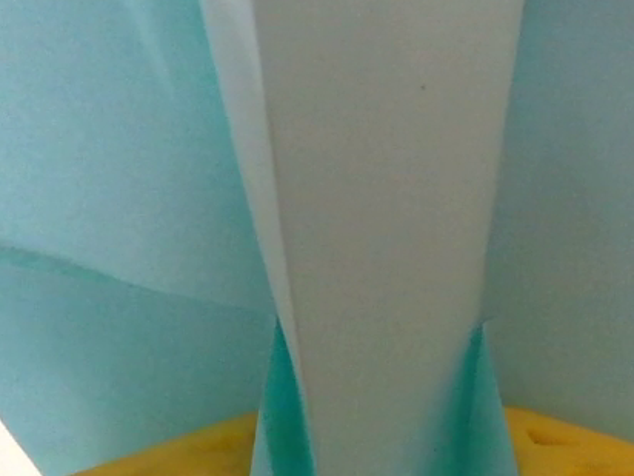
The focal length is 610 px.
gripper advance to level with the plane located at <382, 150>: 1.0 centimeters
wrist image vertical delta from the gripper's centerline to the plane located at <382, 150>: up: 4.4 centimeters
